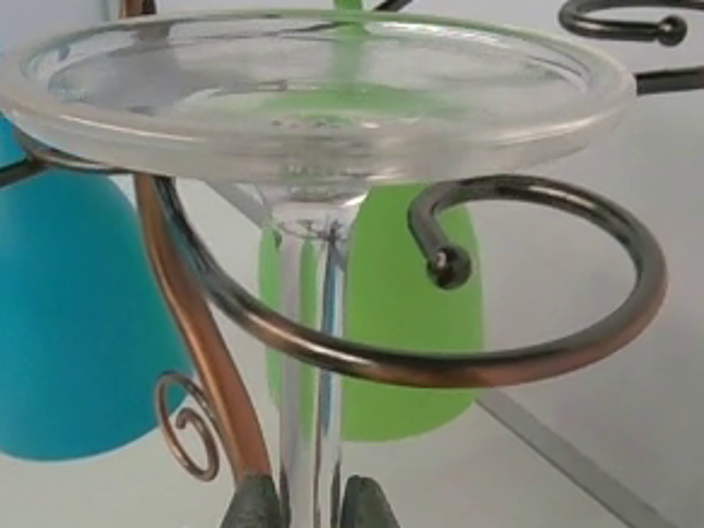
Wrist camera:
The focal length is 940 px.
1. Verify: the surface at (271, 136) has smaller depth from the camera than the surface at (148, 290).
yes
2. For this image, determine the depth of the surface at (700, 336). I need it in m.
0.513
3. What's the 3D distance the surface at (198, 333) to the surface at (148, 290) (m)?
0.102
4. In this picture, how far from the camera is the surface at (678, 203) (m)?
0.502
5. Find the distance between the surface at (659, 198) and the camera. I need it in m.
0.512
6. How far is the surface at (681, 153) away from the surface at (659, 198) (m)?
0.029
7. How far is the surface at (198, 333) from where the picture was taken (m)?
0.224
